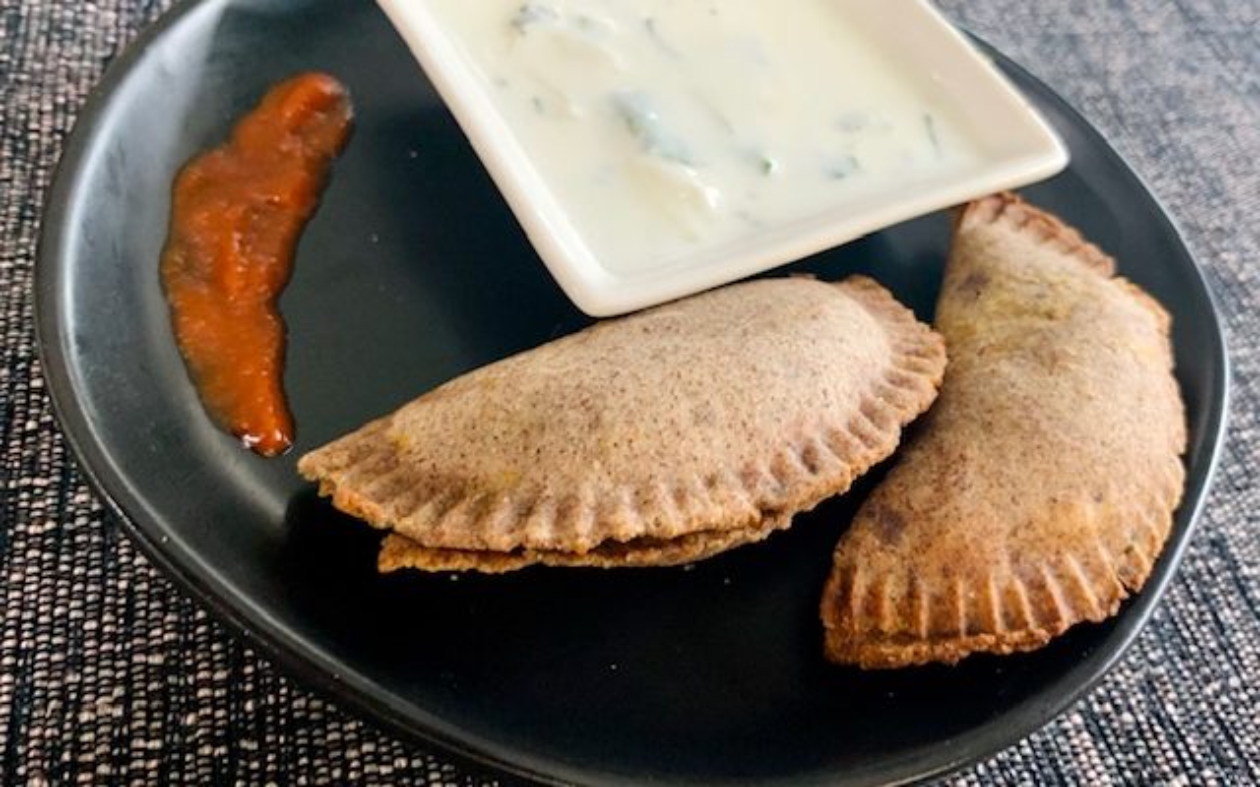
The span of the empanada located at (642, 431) along its longest direction is eleven centimetres.
